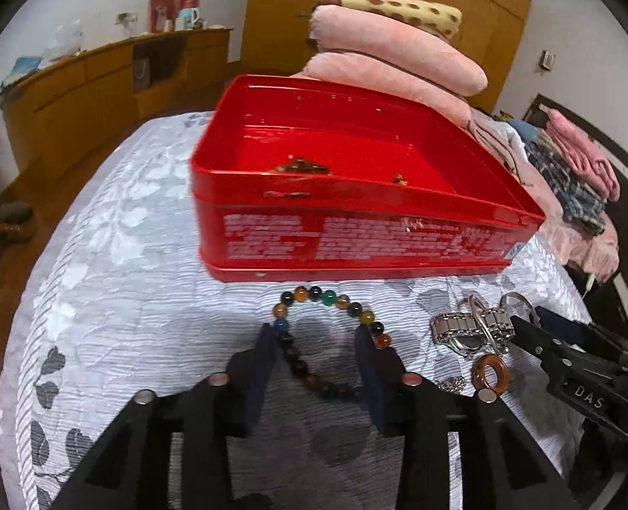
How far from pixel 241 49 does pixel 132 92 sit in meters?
2.590

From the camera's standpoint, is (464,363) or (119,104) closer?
(464,363)

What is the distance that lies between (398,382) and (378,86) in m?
0.921

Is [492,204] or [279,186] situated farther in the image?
[492,204]

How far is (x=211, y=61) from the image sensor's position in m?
1.755

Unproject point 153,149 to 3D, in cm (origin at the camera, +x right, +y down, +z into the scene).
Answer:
(-17.0, -11.4, 22.1)

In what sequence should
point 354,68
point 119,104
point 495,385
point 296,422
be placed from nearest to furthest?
point 296,422
point 495,385
point 354,68
point 119,104

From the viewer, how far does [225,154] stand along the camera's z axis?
0.619ft

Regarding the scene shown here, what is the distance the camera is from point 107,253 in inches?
5.14

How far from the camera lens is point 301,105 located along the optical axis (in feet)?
0.883

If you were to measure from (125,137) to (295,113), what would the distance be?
59.03 inches

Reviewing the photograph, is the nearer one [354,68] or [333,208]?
[333,208]

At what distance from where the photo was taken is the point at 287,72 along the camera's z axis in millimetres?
2876

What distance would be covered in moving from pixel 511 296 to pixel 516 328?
5.0 cm

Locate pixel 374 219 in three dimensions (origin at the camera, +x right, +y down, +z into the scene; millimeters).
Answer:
(28, -17, 118)

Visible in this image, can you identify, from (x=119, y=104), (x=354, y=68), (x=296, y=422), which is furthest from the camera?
(x=119, y=104)

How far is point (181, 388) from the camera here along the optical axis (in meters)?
0.094

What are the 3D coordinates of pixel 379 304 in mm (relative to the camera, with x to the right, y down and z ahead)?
(38, 28, 146)

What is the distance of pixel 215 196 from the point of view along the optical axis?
9.5 centimetres

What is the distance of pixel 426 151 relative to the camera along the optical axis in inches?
12.19

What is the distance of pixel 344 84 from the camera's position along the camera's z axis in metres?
0.256

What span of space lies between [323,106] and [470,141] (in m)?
0.175

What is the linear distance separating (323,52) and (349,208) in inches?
37.51
